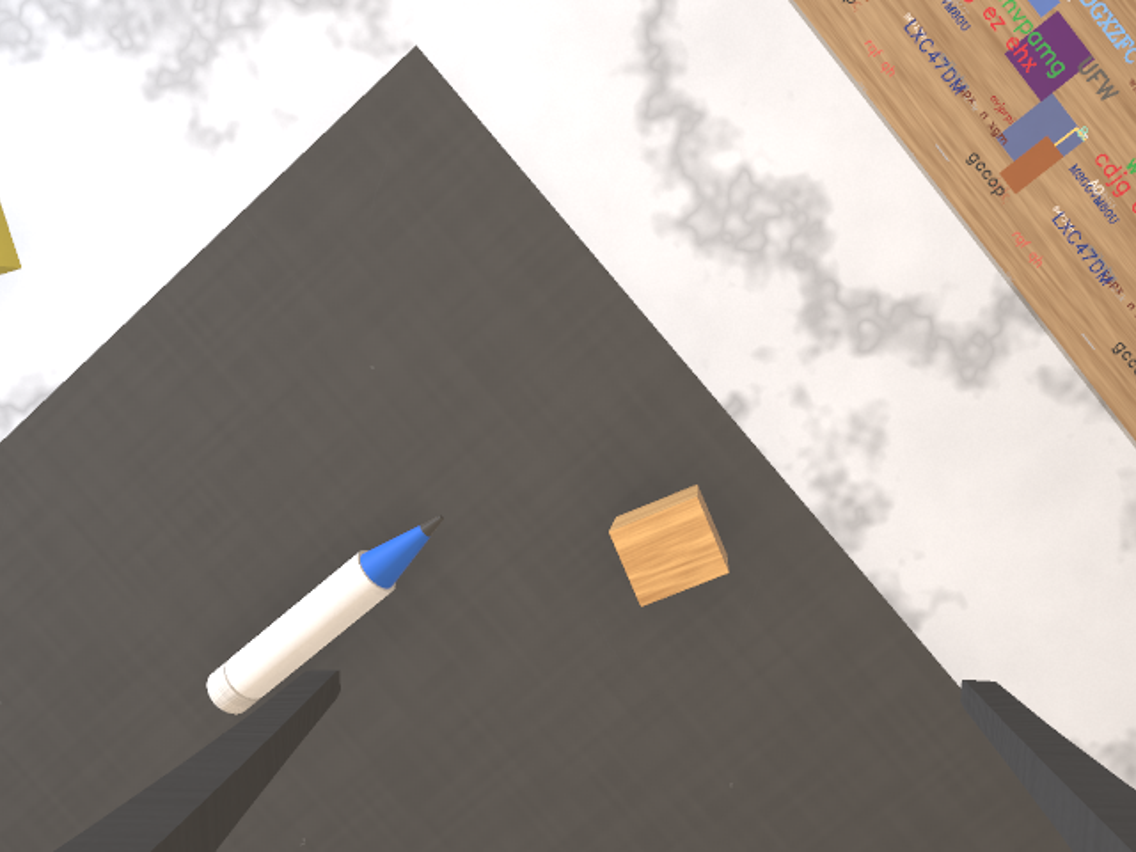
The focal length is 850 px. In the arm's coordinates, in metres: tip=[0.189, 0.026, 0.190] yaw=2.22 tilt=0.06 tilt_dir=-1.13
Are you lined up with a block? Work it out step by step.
Block: pixel (670, 545)
Spot straight below the gripper: (672, 532)
Error right in the image ≈ 0.000 m
Error up in the image ≈ -0.004 m
Image right, in the arm's axes = (cos(yaw), sin(yaw)) = (cos(2.22), sin(2.22)) = (-0.605, 0.797)
Image up, in the arm's axes = (-sin(yaw), cos(yaw)) = (-0.797, -0.605)
Move = error right × image right + error up × image up = 0.000 × (-0.605, 0.797) + (-0.004) × (-0.797, -0.605) = (0.003, 0.002) m
Target = tip + move = (0.189, 0.026) + (0.003, 0.002) = (0.192, 0.028) m
Length of the move = √(0.003² + 0.002²) = 0.004 m
Lined up (within 0.02 m)? 0.004 < 0.02, so yes
